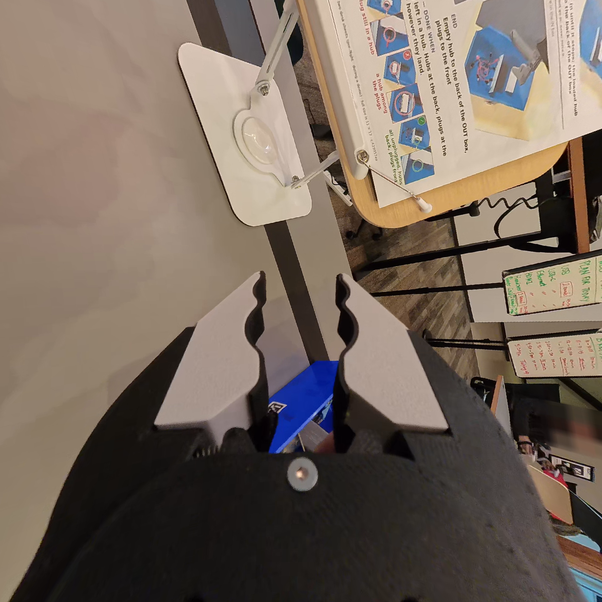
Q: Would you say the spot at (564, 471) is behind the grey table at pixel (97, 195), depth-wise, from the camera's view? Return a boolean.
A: true
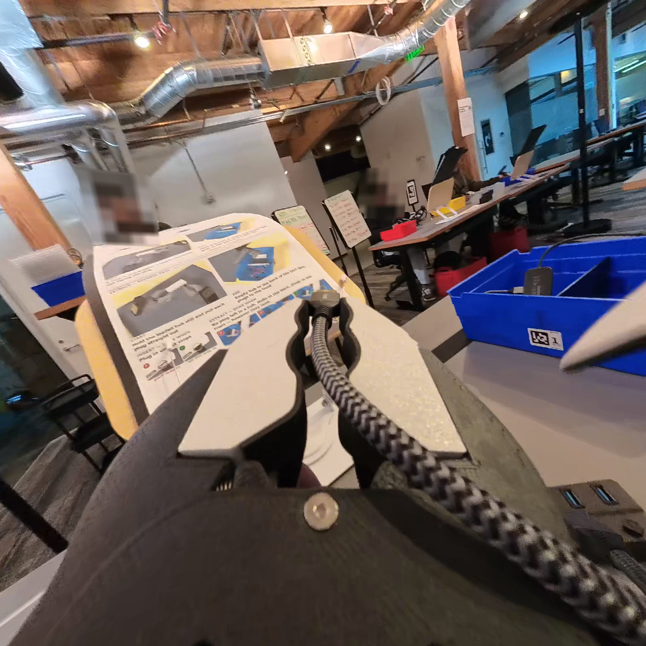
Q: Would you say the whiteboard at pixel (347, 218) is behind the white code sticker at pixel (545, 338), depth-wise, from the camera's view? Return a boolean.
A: true
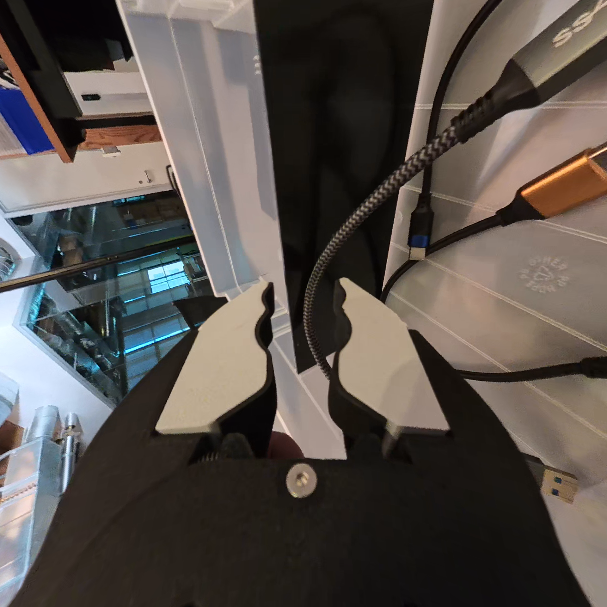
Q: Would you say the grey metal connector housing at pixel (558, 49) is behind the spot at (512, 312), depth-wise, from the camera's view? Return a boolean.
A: false
